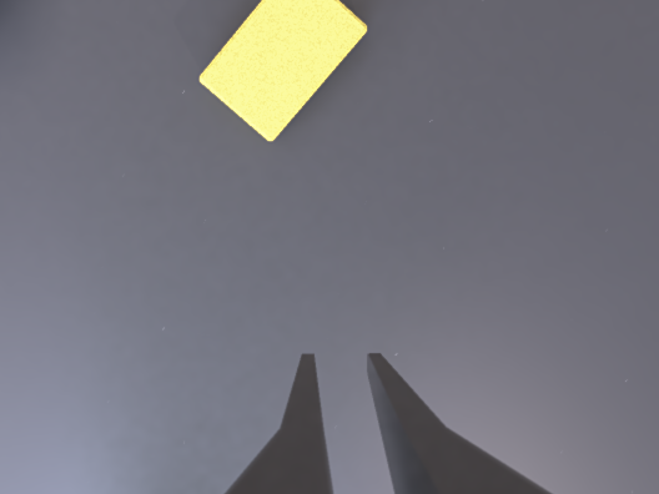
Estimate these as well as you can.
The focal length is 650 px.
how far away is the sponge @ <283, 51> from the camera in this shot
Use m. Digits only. 0.390
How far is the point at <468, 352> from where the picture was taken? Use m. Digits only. 0.472
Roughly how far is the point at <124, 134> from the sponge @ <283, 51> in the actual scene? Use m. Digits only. 0.125
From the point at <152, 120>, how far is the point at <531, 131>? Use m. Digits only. 0.254
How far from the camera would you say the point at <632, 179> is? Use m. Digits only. 0.449
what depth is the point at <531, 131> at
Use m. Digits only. 0.439
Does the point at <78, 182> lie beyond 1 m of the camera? no
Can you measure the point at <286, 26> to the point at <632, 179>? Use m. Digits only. 0.255
